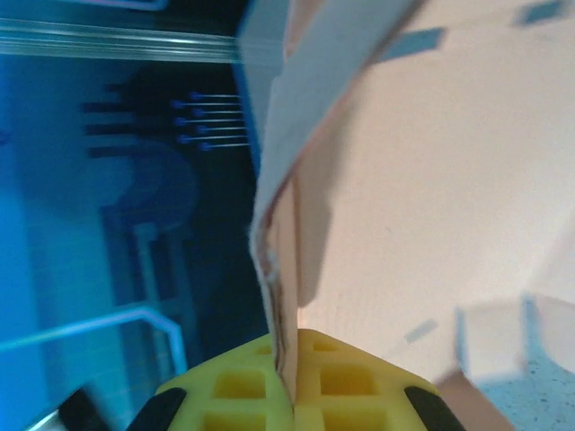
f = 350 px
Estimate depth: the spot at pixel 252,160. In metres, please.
0.746 metres

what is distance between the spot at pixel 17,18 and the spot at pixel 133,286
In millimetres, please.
488 millimetres

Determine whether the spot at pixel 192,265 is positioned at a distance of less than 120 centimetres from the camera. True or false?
true

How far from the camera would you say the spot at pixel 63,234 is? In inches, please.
22.8 inches

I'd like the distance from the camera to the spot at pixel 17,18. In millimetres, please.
582 millimetres

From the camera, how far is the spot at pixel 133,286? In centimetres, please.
60.7 centimetres

